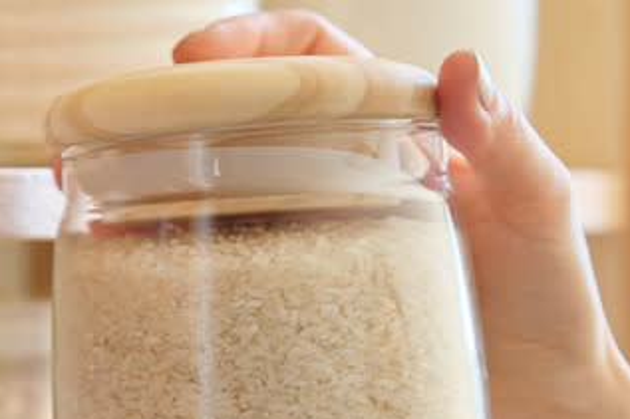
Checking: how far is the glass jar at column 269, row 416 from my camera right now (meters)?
0.692
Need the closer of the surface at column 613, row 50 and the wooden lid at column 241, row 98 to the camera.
wooden lid at column 241, row 98
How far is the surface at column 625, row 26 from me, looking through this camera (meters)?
1.170
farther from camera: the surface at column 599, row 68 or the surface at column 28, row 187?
surface at column 599, row 68
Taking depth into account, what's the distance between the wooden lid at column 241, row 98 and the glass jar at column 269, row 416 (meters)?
0.082
